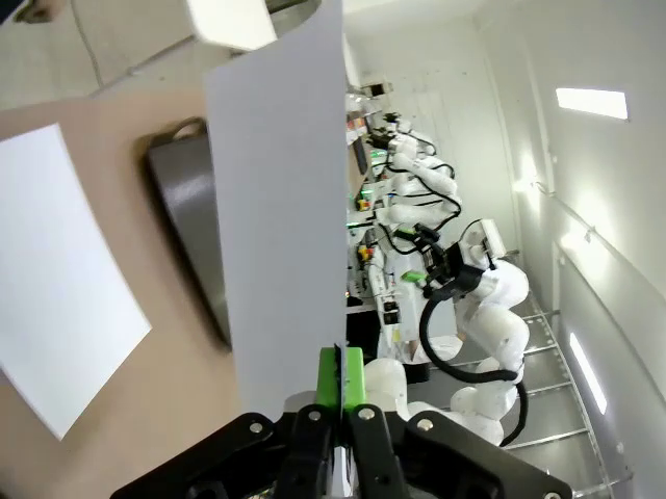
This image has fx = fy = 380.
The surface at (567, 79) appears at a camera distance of 2.46 m.
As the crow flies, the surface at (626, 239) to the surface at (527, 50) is 2.22 m.
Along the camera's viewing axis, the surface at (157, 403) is 0.44 m out.
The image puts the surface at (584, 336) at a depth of 3.13 m.
